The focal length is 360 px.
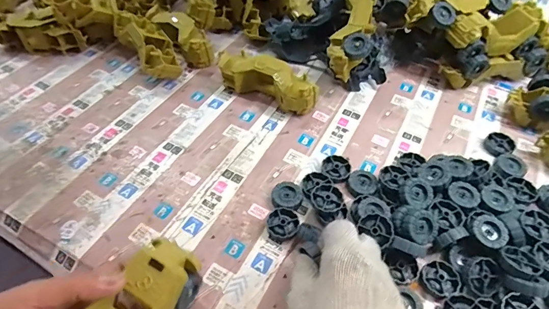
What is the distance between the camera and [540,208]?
0.442 metres

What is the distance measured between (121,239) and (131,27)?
368 millimetres

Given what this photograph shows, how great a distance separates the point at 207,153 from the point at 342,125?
0.206 m

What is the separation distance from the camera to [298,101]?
52.7 centimetres

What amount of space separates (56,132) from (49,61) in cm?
22.0

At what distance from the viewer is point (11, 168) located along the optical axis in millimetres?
509

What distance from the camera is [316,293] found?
0.934 ft

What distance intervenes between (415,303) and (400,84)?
0.366 m

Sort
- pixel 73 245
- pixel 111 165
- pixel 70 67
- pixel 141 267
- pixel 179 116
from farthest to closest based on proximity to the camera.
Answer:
pixel 70 67, pixel 179 116, pixel 111 165, pixel 73 245, pixel 141 267

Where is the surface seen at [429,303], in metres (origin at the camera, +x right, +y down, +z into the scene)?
(0.165, 0.159, 0.385)

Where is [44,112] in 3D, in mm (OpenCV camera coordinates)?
(-373, -67, 584)

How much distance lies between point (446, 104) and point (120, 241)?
0.518 meters

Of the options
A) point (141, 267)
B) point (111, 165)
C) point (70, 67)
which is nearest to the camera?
point (141, 267)

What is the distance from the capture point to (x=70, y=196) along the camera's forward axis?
18.41 inches

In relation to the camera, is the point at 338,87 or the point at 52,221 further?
the point at 338,87

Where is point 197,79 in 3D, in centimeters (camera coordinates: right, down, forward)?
(-13.3, -12.9, 62.3)

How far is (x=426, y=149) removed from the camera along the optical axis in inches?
20.63

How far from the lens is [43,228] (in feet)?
1.452

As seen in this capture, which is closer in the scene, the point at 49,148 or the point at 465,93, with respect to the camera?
the point at 49,148

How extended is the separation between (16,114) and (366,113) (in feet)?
1.855

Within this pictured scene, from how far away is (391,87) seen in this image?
60.3cm

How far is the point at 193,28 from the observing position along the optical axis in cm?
63.4

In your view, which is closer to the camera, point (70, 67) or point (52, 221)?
point (52, 221)
